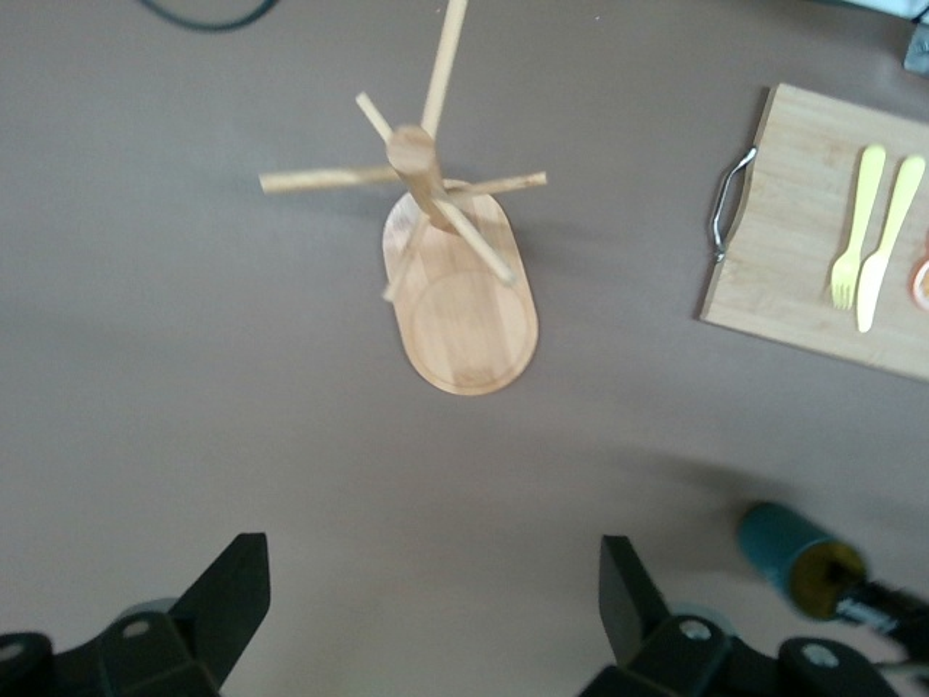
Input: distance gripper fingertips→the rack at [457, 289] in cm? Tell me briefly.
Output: roughly 42.5 cm
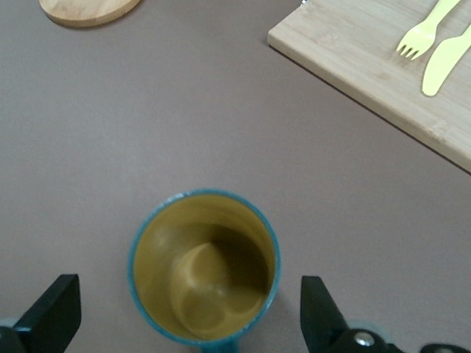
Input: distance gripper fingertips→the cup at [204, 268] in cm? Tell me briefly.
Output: roughly 13.1 cm
